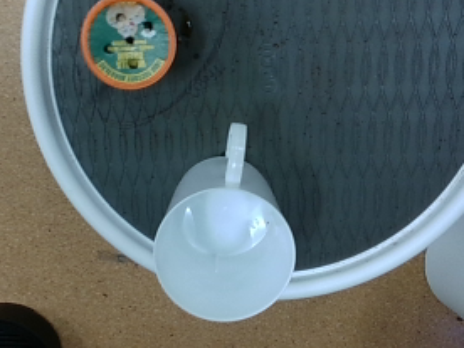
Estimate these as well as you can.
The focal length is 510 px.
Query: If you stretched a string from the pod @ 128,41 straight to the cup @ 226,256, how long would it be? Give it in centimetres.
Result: 14.9 centimetres
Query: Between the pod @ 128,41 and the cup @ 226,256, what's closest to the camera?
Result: The pod
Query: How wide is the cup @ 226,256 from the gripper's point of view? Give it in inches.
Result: 2.7 inches
